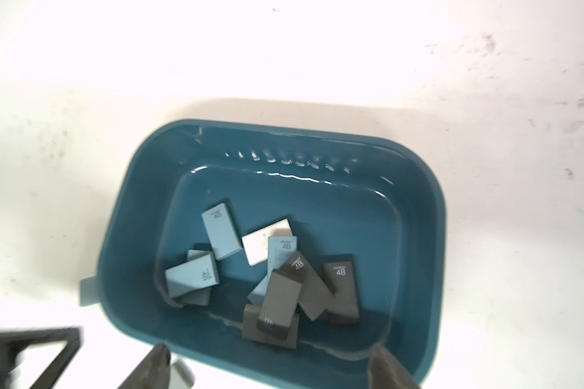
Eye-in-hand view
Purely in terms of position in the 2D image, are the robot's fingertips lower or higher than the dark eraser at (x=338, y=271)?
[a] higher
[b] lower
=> b
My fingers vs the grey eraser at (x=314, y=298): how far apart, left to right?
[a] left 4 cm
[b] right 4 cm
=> b
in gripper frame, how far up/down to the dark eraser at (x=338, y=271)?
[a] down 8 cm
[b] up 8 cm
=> a
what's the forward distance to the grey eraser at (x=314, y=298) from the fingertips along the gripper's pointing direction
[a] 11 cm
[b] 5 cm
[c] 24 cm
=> a
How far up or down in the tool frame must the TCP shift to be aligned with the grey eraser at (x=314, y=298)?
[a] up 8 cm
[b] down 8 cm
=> b
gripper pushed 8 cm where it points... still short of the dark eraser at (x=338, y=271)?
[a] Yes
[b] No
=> a
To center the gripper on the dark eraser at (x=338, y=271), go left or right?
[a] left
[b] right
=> b
